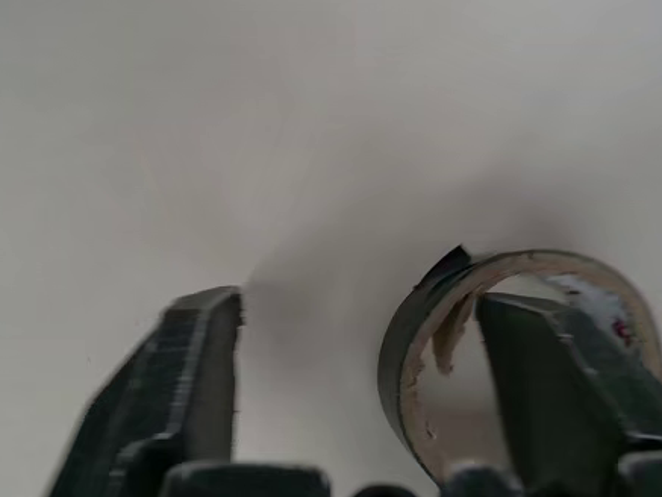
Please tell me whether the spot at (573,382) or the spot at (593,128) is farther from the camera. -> I'd go with the spot at (593,128).
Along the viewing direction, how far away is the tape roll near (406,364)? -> 0.107 meters, roughly.
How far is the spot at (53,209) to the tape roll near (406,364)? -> 0.068 meters
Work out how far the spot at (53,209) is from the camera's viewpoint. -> Approximately 0.105 meters.
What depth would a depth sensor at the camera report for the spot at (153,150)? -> Maybe 0.107 meters.
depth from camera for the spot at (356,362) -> Somewhere near 0.114 meters.
